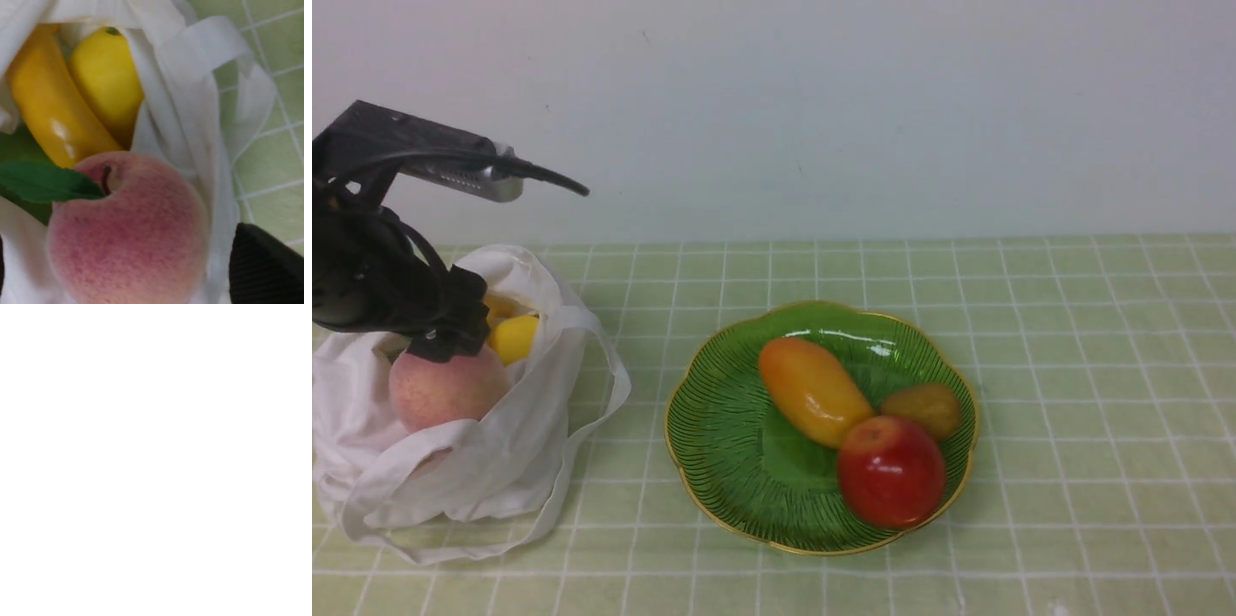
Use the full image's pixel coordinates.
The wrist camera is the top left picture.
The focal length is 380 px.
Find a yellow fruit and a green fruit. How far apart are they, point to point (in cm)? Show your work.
Yellow fruit: at (107, 79), depth ≈ 22.9 cm
Green fruit: at (16, 148), depth ≈ 22.7 cm
Difference across the image ≈ 6.8 cm
Depth difference = 22.9 − 22.7 = 0.2 cm
Distance = √(difference across the image² + depth difference²) = √(6.8² + 0.2²) = 6.8 cm
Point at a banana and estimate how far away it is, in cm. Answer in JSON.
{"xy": [52, 114], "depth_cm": 21.1}
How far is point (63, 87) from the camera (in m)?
0.213
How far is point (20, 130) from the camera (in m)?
0.228
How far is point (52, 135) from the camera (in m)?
0.213
